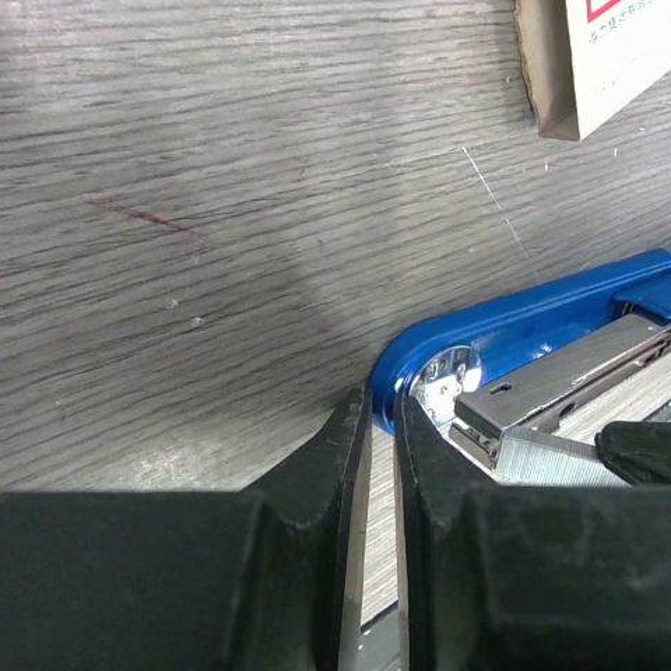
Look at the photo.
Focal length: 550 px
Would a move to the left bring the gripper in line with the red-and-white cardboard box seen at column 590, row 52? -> no
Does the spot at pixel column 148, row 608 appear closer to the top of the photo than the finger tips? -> no
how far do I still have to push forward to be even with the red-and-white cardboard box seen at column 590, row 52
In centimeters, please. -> 4.2 centimeters
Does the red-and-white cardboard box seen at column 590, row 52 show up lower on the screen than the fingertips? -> no
